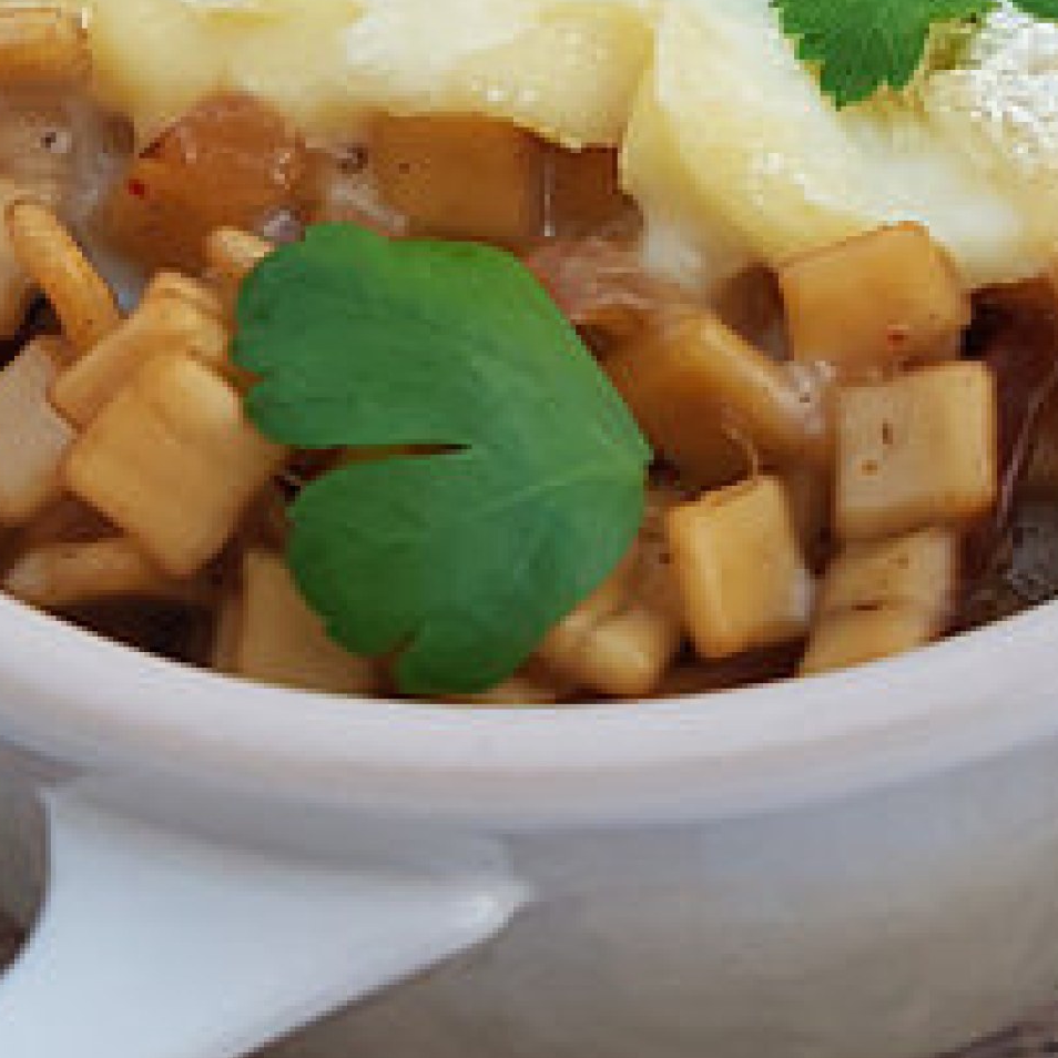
[INFO] camera depth of the diced vegetable cube @ x=172, y=460 (meters): 0.27
[INFO] the ceramic pot rim @ x=671, y=740 z-depth (meters): 0.25
[INFO] the diced vegetable cube @ x=172, y=460 width (meters): 0.01
[INFO] spatial distance the green herb garnish @ x=458, y=440 to the ceramic pot rim @ x=671, y=740 (meters): 0.03
